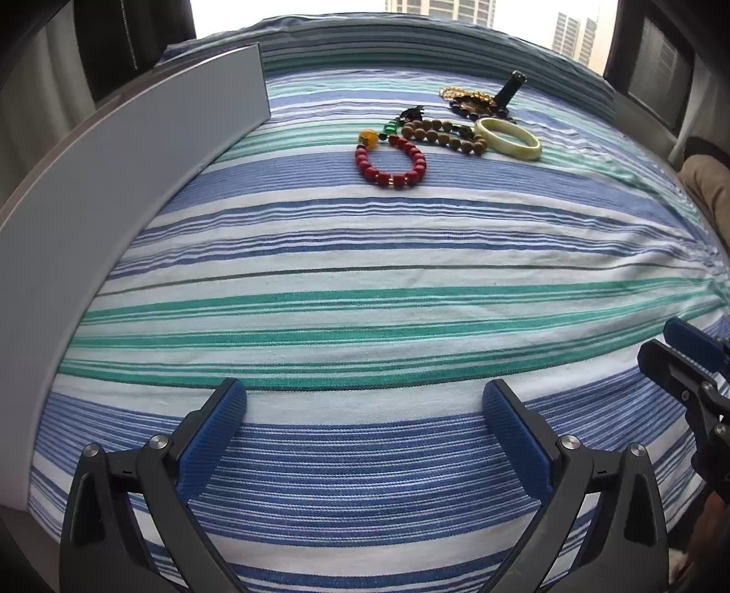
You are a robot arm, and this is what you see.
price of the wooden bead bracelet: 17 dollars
**Pixel (230,501) and the small black upright stand at (510,91): which of them is farther from the lens?**
the small black upright stand at (510,91)

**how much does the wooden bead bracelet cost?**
it costs 17 dollars.

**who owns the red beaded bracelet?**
i can't tell from the photo who owns it.

**What is the distance between the camera and pixel (190,351)?**
0.117 m

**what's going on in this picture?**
a few bracelets and a small black object sit at the far side of a blue, green and white striped cloth, with gripper jaws in the foreground and buildings visible outside.

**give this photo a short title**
bracelets on a striped cloth

**Please determine whether pixel (416,271) is closer to the camera than pixel (252,344).**
no

